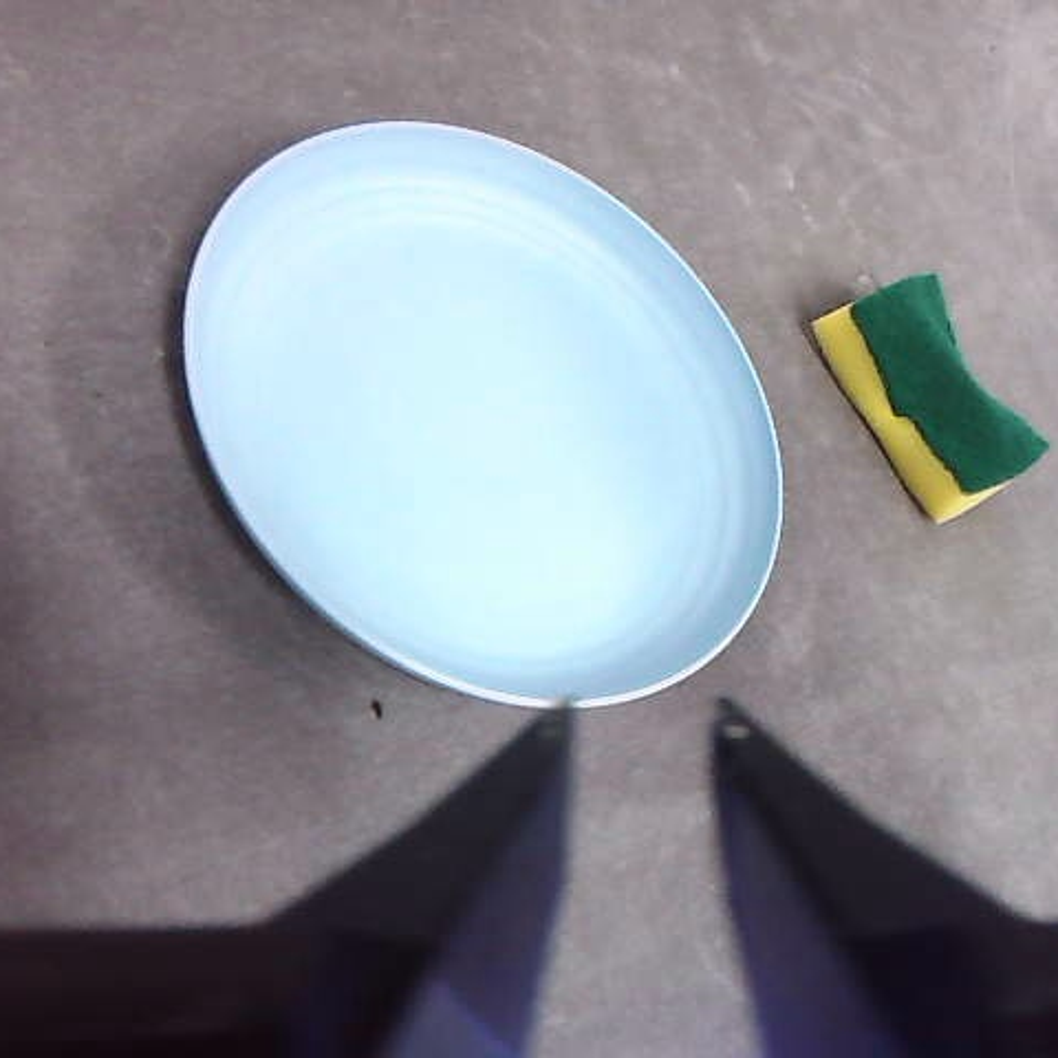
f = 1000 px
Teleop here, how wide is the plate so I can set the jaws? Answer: ~201 mm.
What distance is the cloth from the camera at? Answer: ~435 mm.
